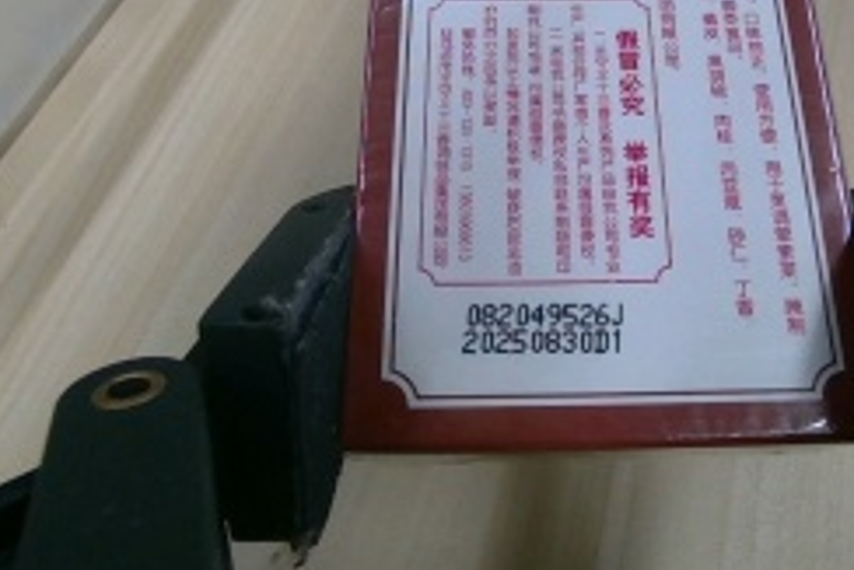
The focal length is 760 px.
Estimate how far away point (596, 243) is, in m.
0.086
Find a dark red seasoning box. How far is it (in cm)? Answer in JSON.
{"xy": [610, 305], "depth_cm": 8.4}
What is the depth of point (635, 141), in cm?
9.1
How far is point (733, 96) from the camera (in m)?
0.093
